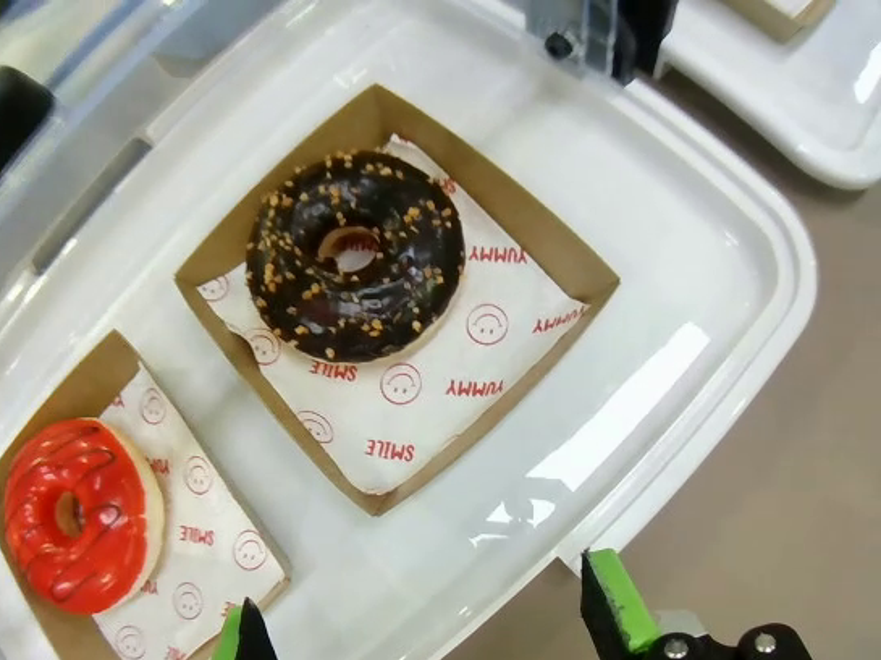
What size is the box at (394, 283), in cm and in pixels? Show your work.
Physical size ≈ 13.8 cm
Edge pixels: (270, 409), (505, 173)
Size in pixels = √((505 − 270)² + (409 − 173)²) = 333 px
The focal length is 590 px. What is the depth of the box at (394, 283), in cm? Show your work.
Distance = focal length × physical size / size in pixels = 590 × 13.8 / 333 = 24.5 cm
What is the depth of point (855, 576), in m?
0.195
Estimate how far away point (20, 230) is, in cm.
28.1
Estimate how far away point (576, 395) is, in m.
0.230
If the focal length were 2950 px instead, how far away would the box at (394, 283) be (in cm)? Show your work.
Distance = focal length × physical size / size in pixels = 2950 × 13.8 / 333 = 122.3 cm
